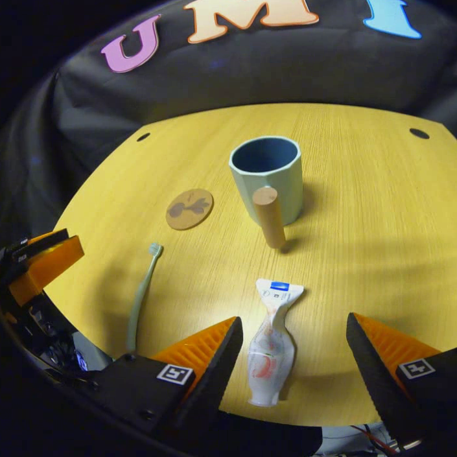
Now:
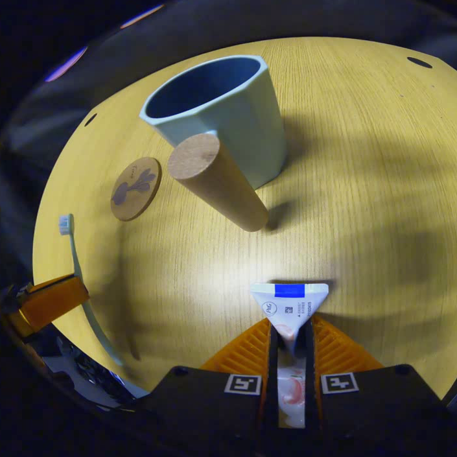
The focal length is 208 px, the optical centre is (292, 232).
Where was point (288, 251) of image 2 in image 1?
[292, 267]
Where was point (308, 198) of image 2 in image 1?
[311, 238]
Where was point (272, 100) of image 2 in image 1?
[299, 171]
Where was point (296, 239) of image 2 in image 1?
[299, 261]
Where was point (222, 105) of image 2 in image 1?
[277, 178]
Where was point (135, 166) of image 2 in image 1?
[192, 193]
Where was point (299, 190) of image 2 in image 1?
[305, 233]
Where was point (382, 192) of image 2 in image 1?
[357, 239]
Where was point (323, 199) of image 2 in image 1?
[320, 240]
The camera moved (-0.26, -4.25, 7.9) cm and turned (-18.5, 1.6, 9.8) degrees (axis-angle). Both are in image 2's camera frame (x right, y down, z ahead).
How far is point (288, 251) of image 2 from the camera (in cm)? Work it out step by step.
In image 1: (292, 267)
Lens distortion: too large to triangulate
Depth ~ 13.3 cm
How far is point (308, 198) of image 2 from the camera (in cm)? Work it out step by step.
In image 1: (311, 238)
Lens distortion: too large to triangulate
Depth ~ 14.0 cm
